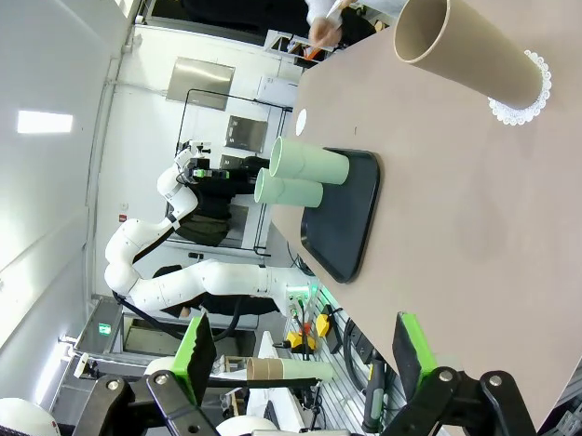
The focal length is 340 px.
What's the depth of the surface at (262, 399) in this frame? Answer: about 126 centimeters
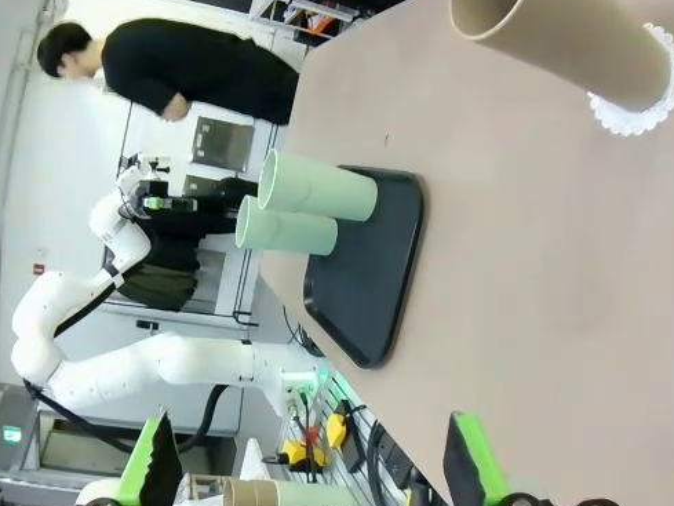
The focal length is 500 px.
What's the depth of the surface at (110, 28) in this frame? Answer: about 380 centimeters
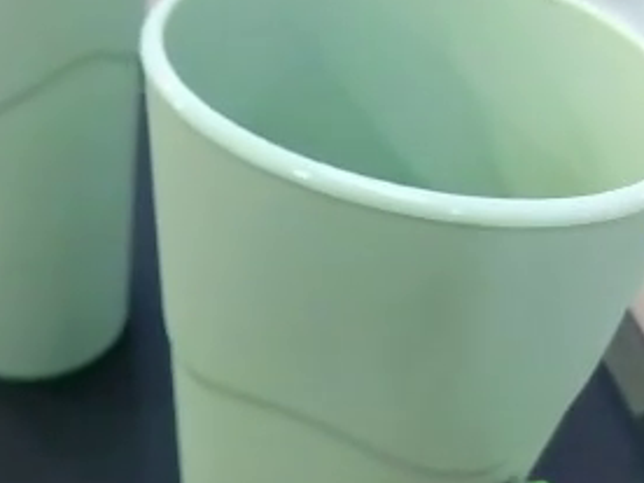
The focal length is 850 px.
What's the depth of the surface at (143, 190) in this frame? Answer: about 35 centimeters
